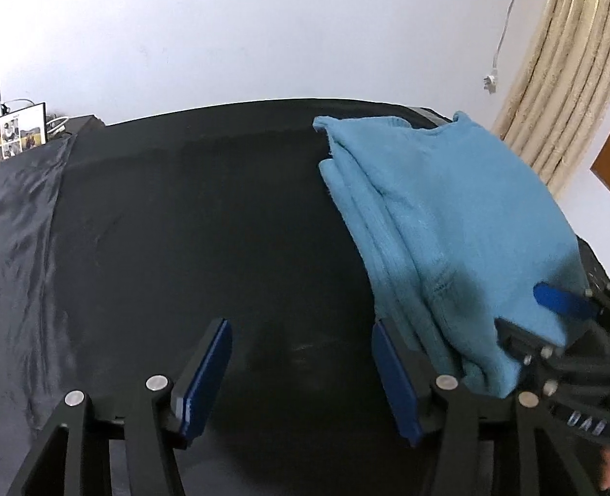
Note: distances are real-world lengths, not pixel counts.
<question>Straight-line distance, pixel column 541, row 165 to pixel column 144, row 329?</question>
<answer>120.5 cm</answer>
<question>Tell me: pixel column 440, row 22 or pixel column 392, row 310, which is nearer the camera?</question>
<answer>pixel column 392, row 310</answer>
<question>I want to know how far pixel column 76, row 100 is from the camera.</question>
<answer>63.4 cm</answer>
